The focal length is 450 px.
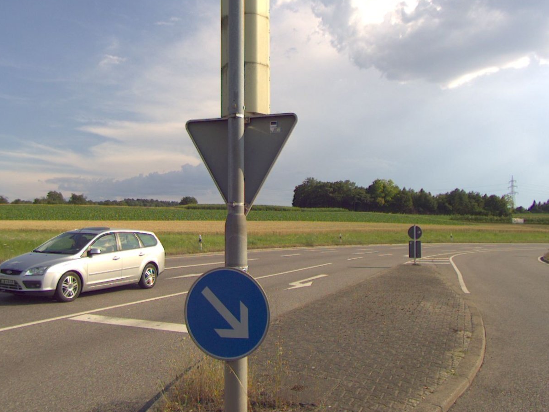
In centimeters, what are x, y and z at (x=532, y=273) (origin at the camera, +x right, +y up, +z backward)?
(943, -240, -1808)

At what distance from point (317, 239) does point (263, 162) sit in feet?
123

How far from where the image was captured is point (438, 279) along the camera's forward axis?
13762mm

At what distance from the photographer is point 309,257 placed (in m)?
23.4

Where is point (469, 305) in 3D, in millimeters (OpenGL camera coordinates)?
(3691, -1830, -9195)

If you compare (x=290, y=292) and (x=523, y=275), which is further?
(x=523, y=275)

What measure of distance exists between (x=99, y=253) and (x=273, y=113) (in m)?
7.52

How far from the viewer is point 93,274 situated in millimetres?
9290

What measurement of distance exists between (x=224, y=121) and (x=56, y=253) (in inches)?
288

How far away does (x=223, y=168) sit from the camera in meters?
3.26

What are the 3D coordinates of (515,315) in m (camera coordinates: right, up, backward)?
(4.29, -1.90, -8.74)

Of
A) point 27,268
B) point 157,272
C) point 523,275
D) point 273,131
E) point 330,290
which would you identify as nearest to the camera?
point 273,131

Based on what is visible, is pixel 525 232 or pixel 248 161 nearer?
pixel 248 161

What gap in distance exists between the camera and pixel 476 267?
20168mm

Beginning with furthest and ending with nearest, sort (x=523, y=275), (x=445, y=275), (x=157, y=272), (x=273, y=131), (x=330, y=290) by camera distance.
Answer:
1. (x=523, y=275)
2. (x=445, y=275)
3. (x=157, y=272)
4. (x=330, y=290)
5. (x=273, y=131)

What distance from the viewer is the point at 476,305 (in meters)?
9.72

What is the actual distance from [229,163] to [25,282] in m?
6.99

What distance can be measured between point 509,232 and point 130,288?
2624 inches

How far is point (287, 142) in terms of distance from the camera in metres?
3.23

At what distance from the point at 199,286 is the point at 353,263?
10.3 meters

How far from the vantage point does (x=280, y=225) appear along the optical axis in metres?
58.4

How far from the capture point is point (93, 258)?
942 centimetres
